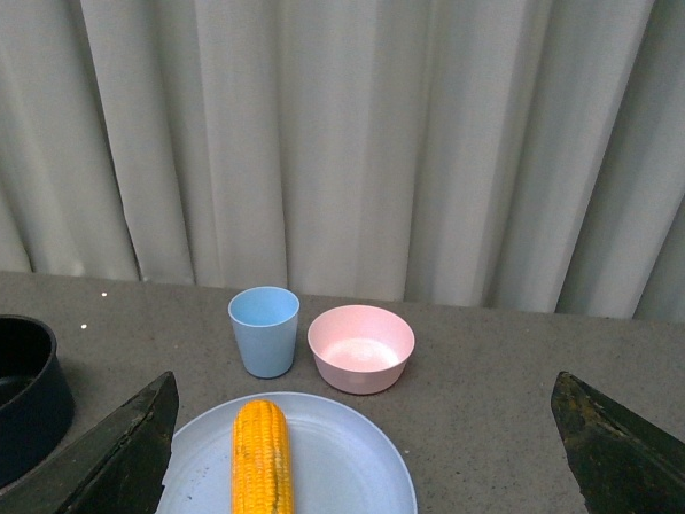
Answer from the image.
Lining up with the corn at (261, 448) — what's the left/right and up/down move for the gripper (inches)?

left 2.2 inches, down 9.2 inches

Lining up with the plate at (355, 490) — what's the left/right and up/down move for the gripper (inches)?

right 0.9 inches, down 11.0 inches

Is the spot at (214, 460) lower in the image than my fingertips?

yes

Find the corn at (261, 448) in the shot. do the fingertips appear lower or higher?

higher

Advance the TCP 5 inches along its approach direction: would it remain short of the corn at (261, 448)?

yes

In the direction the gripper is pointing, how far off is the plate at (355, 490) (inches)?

around 6.7 inches

